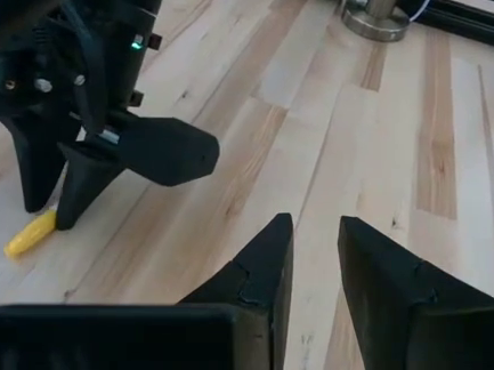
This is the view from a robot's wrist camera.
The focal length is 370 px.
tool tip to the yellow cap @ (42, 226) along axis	12.2 centimetres
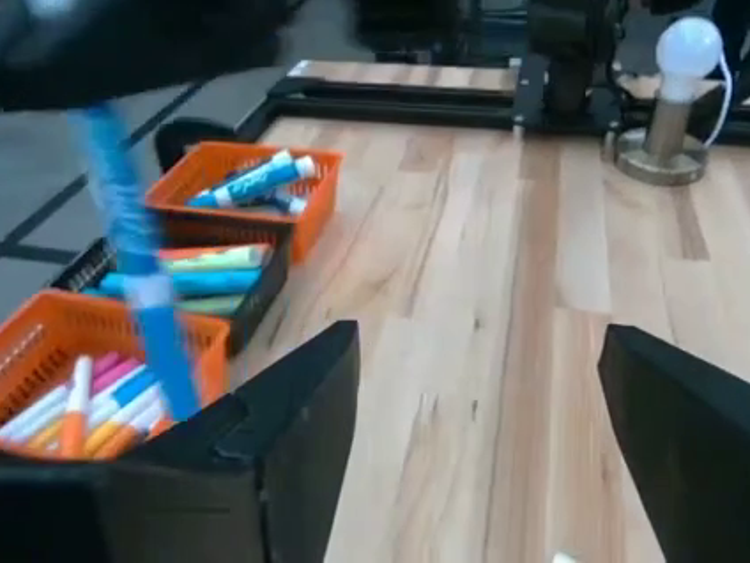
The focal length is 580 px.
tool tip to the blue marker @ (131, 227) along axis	2.7 centimetres
